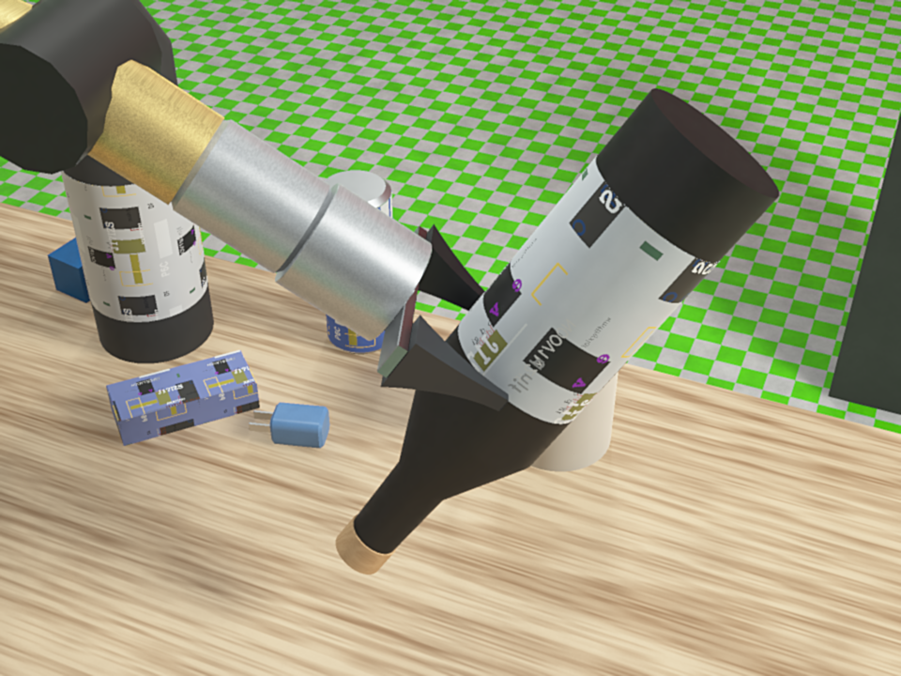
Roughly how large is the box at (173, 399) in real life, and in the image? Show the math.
Real size ≈ 9.8 cm
Endpoints: (114, 416), (252, 377)
Size in pixels = √((252 - 114)² + (416 - 377)²) = 143 px
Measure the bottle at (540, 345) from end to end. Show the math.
Real size ≈ 30.5 cm
Endpoints: (351, 567), (725, 130)
Size in pixels = √((725 - 351)² + (567 - 130)²) = 575 px
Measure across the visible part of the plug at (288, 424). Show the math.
Real size ≈ 2.8 cm
Endpoints: (287, 444), (291, 403)
Size in pixels = √((291 - 287)² + (444 - 403)²) = 41 px
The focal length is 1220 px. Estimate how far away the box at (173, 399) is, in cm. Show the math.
Distance = focal length · real size / size in pixels = 1220 · 9.8 / 143 = 83.6 cm
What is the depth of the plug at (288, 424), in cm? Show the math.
Distance = focal length · real size / size in pixels = 1220 · 2.8 / 41 = 83.3 cm
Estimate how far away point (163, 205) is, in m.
0.844
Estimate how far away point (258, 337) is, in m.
0.943
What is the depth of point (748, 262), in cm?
245.8
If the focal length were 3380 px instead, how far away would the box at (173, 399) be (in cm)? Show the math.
Distance = focal length · real size / size in pixels = 3380 · 9.8 / 143 = 231.6 cm
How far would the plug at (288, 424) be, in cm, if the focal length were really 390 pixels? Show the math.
Distance = focal length · real size / size in pixels = 390 · 2.8 / 41 = 26.6 cm
